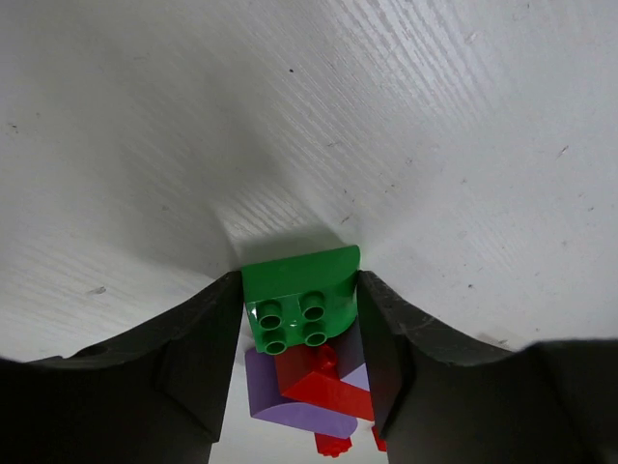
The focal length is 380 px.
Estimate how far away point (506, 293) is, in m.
0.196
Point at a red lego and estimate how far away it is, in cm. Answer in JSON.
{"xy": [307, 377], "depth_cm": 14.6}
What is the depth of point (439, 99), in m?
0.119
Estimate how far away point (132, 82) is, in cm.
9.7
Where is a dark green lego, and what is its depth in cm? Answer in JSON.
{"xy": [299, 297], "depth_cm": 13.5}
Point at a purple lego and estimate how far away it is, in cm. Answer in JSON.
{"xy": [268, 406], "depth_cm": 15.5}
